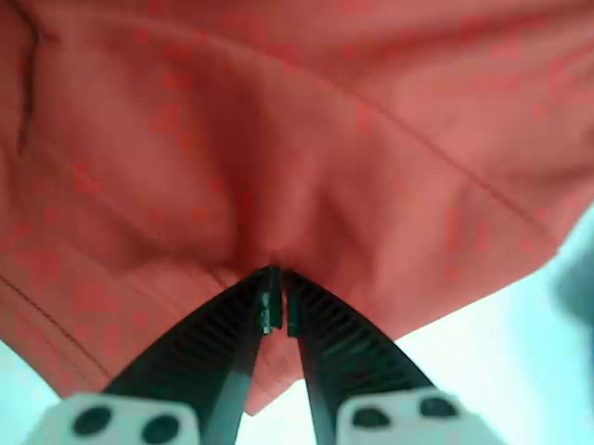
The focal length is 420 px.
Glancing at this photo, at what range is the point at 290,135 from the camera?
125 millimetres

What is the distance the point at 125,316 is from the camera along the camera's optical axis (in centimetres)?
13.7

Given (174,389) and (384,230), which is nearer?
(174,389)

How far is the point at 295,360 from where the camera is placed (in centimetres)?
13.7

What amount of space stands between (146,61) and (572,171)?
132 mm

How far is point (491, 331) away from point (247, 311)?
88 millimetres

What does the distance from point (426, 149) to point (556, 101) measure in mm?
42

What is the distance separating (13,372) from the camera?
13.5 cm

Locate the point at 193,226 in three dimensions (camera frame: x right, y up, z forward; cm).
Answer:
(-3.6, -0.1, 13.6)

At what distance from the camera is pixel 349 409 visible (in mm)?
77

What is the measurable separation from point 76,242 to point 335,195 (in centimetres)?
8.4

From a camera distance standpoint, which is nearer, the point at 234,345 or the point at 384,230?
the point at 234,345

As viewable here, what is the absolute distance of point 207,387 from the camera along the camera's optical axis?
0.278 feet

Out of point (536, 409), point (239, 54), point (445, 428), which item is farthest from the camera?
point (536, 409)

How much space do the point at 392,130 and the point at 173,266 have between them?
0.08 metres

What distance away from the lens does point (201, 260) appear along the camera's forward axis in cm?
13.8

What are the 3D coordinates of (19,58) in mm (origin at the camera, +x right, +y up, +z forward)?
(-84, 48, 122)

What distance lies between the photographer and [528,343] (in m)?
0.15

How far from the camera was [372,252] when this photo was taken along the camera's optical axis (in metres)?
0.13

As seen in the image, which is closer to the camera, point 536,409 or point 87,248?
point 87,248

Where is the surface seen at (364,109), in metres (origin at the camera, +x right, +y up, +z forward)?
(0.017, 0.034, 0.124)

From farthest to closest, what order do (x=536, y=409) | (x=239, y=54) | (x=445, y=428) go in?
(x=536, y=409), (x=239, y=54), (x=445, y=428)

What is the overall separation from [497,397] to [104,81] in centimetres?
17.0
